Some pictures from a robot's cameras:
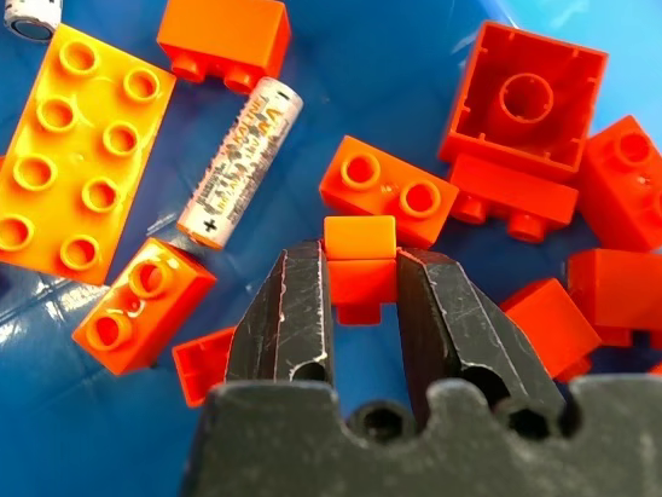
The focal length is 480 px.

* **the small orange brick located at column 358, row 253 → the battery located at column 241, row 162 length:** 1.6 in
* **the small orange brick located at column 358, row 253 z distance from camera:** 4.3 in
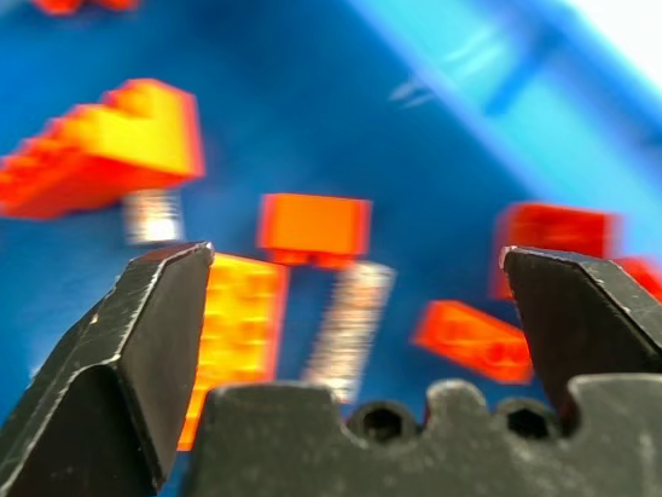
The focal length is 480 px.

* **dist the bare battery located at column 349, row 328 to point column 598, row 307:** 3.4 in
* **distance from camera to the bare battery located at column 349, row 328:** 5.9 in
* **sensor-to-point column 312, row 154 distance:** 6.3 in
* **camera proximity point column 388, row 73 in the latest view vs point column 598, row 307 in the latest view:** point column 598, row 307 in the latest view
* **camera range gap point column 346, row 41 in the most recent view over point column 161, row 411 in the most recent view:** 3.8 in
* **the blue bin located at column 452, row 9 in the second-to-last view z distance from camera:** 5.4 in
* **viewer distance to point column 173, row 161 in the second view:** 6.0 in
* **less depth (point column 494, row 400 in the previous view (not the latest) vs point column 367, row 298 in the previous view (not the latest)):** point column 494, row 400 in the previous view (not the latest)
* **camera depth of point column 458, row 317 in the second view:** 5.7 in
